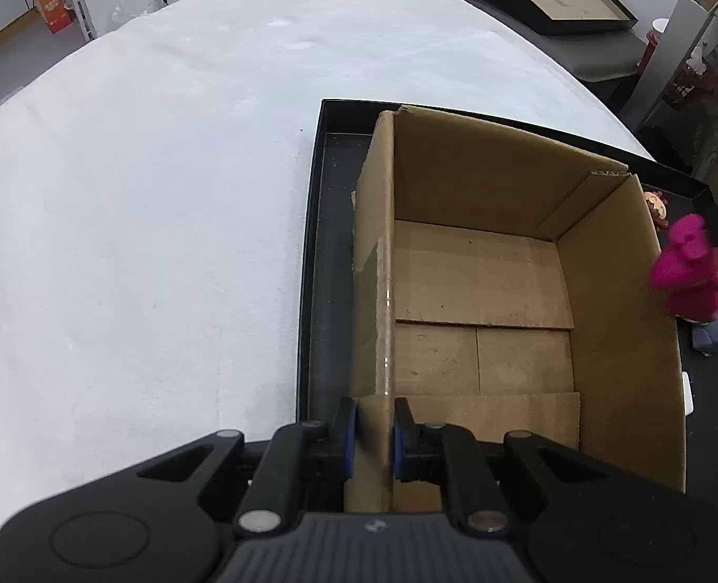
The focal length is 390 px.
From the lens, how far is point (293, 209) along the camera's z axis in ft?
0.840

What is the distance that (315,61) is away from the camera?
1.061 feet

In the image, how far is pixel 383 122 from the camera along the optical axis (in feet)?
0.521

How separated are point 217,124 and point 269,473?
290 mm

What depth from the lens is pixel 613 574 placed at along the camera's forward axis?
0.120ft

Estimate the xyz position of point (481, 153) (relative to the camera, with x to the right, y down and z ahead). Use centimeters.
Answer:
(6.0, -6.9, 17.8)

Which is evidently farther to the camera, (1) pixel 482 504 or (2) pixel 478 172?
(2) pixel 478 172

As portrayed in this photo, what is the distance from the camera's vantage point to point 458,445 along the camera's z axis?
3.41 inches

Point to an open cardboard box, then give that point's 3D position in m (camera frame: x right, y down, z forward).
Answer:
[483,300], at (0.072, 0.005, 0.218)

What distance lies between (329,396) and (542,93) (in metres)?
0.354

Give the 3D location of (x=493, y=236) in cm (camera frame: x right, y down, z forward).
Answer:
(8.5, -3.5, 23.5)

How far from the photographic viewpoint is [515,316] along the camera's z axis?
21.7 cm

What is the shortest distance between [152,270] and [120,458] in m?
0.121

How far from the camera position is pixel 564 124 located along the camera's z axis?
318 mm

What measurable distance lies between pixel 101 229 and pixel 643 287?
34.9 centimetres

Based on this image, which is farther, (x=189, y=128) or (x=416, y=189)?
(x=189, y=128)

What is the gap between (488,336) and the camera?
21.3 cm

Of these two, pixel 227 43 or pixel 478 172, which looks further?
pixel 227 43

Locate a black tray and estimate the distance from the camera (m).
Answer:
(316, 290), 0.230 m
